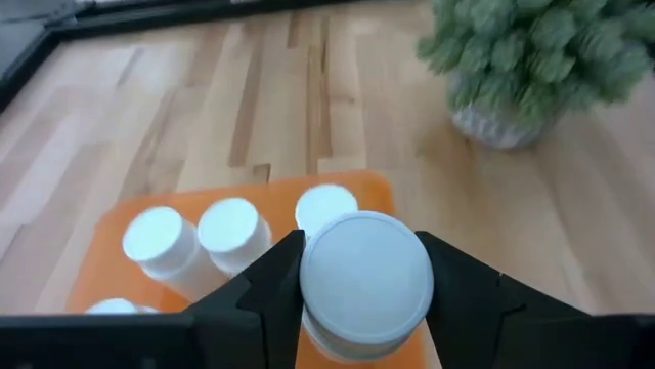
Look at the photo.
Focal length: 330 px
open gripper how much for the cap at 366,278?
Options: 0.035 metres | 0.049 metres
0.035 metres
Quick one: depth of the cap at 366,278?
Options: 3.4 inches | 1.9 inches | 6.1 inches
3.4 inches
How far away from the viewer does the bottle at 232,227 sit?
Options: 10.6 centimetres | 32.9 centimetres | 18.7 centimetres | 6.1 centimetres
18.7 centimetres
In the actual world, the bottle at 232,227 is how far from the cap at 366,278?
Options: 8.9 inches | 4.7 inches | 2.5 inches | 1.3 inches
4.7 inches
